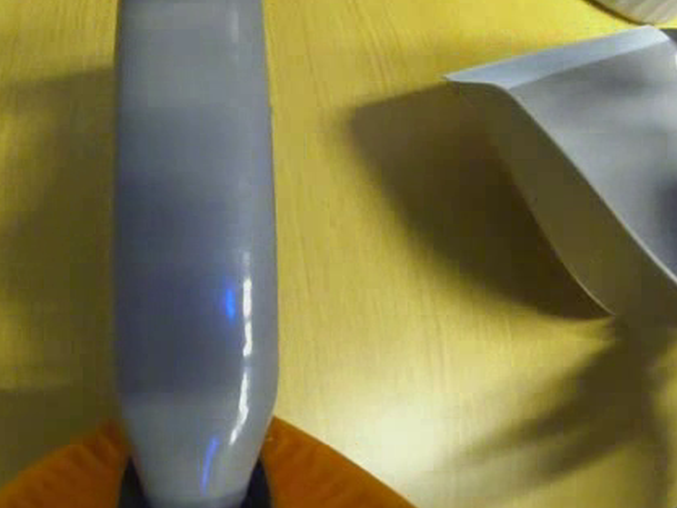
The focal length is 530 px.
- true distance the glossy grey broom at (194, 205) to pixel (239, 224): 1.0 cm
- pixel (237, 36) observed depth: 10.8 cm
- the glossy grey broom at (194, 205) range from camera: 10.2 cm
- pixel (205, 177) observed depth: 10.3 cm
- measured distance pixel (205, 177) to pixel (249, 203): 1.1 cm
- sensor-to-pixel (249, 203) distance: 10.6 cm
